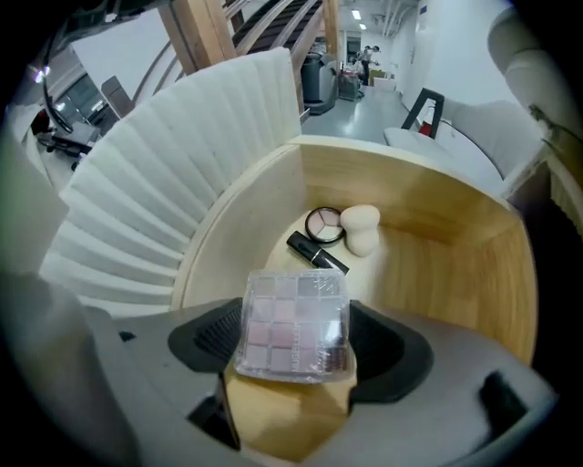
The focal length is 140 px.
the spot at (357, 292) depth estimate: 0.14m
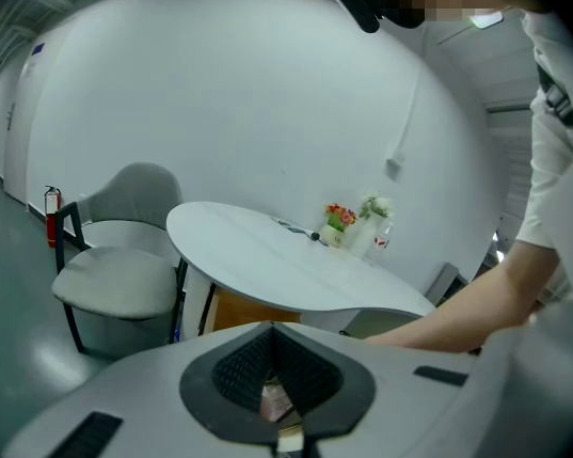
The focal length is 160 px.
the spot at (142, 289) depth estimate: 0.40m
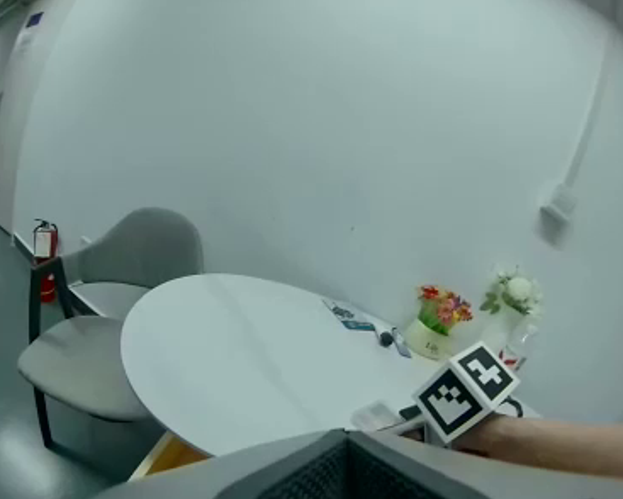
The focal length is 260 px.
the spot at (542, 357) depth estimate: 0.59m
